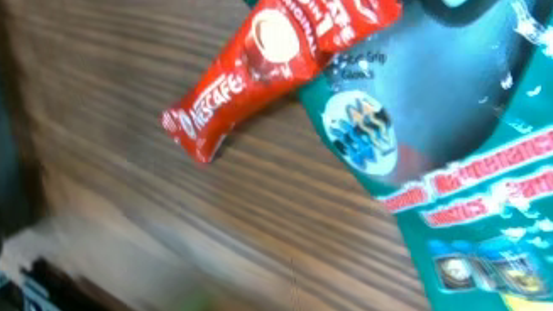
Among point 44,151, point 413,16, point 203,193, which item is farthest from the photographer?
point 44,151

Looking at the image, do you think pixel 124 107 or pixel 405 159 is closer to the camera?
pixel 405 159

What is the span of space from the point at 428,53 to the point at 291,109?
87mm

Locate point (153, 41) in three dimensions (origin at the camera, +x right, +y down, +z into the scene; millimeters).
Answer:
(-61, -56, 269)

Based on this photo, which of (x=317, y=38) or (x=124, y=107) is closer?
(x=317, y=38)

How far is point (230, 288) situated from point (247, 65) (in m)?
0.150

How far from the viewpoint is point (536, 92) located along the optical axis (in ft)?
0.450

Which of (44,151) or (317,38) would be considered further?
(44,151)

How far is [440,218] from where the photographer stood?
7.20 inches

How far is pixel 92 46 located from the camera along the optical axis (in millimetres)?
298

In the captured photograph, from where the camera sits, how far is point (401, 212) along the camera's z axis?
0.201 meters

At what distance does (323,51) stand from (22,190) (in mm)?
317

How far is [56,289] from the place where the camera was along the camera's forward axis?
1.401ft

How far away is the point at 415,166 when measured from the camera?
7.05 inches

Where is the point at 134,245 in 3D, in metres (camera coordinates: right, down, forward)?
(-0.094, 0.060, 0.351)

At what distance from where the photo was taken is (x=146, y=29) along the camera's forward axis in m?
0.269

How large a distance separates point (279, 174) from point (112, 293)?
20.9 cm

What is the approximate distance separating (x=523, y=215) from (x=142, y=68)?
0.192 metres

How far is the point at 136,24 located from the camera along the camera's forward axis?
0.272 metres

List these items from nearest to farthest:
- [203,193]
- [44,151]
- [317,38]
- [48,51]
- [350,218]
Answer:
[317,38] → [350,218] → [203,193] → [48,51] → [44,151]

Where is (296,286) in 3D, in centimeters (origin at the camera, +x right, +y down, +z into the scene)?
(0.9, 6.5, 27.5)

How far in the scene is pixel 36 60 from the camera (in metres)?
0.337
